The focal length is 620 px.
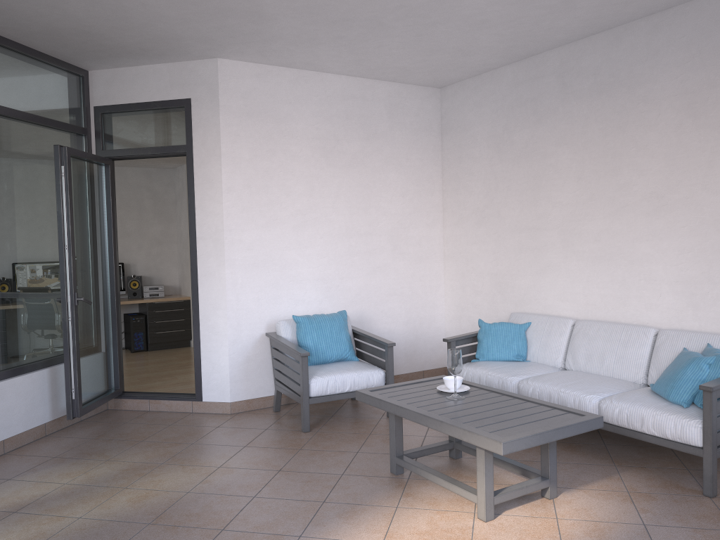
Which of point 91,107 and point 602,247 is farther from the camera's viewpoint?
point 91,107

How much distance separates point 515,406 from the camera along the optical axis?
3415 mm

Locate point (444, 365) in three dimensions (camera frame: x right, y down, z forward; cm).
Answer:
(85, 97, 633)

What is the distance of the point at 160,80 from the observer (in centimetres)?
514

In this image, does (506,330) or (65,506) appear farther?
(506,330)

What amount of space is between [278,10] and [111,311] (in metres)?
2.86

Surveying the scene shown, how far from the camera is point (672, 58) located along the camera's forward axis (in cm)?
418

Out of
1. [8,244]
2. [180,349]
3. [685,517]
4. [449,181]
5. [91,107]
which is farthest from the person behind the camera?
[180,349]

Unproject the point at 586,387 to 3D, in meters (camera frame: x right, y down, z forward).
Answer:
(1.48, 0.76, 4.07)

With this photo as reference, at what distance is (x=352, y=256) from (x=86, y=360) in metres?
2.38

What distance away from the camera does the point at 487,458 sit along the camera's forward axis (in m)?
3.06

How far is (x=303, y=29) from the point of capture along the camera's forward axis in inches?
173

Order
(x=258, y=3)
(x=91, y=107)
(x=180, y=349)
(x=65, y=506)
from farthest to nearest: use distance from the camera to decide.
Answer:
(x=180, y=349)
(x=91, y=107)
(x=258, y=3)
(x=65, y=506)

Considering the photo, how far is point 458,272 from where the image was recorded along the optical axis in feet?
20.1

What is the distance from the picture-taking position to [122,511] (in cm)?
330

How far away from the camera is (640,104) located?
4389 millimetres

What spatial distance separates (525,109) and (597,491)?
319 centimetres

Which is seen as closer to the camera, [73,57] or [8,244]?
[8,244]

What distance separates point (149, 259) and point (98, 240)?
4509mm

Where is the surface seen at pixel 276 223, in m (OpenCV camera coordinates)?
(-0.71, -0.39, 5.32)

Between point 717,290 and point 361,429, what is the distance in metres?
2.59

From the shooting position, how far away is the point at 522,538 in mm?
2891

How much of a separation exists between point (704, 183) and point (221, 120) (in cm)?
356
